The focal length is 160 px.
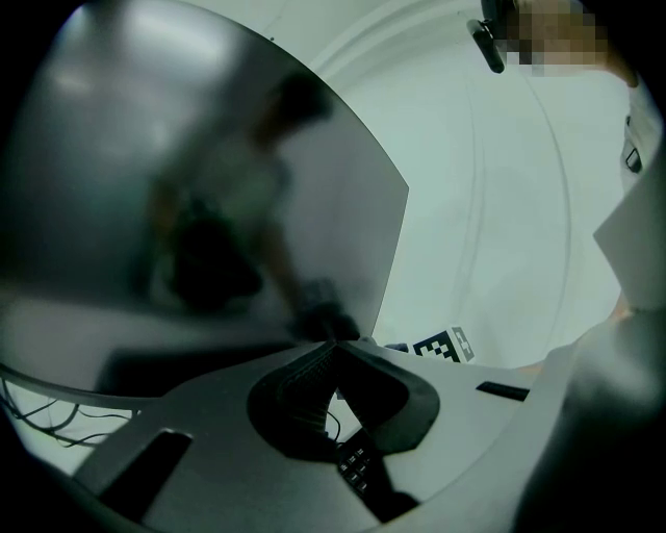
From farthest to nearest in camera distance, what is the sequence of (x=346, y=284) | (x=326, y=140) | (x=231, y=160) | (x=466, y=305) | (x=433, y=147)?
(x=433, y=147)
(x=466, y=305)
(x=346, y=284)
(x=326, y=140)
(x=231, y=160)

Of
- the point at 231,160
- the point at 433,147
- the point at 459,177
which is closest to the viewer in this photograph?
the point at 231,160

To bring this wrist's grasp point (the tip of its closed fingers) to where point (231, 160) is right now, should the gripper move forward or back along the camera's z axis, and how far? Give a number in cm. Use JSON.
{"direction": "back", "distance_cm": 2.2}

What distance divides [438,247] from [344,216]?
433mm

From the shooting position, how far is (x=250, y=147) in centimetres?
9.3

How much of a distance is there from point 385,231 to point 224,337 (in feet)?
0.850

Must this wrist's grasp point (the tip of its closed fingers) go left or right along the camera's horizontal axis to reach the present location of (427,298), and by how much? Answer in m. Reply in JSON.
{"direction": "right", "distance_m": 0.288}

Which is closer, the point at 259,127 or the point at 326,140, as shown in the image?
the point at 259,127

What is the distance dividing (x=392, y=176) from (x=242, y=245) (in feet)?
0.841

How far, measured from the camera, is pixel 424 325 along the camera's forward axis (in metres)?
0.441

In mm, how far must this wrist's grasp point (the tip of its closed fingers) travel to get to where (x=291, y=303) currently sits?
68

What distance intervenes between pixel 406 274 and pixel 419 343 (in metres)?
0.374

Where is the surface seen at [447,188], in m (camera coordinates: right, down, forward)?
(0.406, -0.277, 0.458)

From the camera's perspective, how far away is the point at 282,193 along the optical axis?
0.399 ft

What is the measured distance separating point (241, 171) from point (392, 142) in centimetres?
93.1

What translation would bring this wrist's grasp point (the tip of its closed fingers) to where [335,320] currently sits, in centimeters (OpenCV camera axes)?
(-0.6, 2.1, 9.7)

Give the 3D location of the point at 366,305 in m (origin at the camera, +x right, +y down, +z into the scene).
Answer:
(0.055, 0.068, 0.261)

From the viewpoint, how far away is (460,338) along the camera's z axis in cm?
16.7

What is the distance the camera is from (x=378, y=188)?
216mm

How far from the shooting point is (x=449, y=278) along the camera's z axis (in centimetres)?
41.8

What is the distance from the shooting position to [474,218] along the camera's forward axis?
1.260 ft

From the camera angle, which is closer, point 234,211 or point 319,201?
point 234,211

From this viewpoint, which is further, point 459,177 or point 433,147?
point 433,147

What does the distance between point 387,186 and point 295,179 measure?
0.562ft

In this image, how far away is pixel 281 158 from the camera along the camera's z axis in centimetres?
11.2

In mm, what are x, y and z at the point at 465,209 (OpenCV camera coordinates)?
(425, -183, 405)

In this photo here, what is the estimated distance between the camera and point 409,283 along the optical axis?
1.672 ft
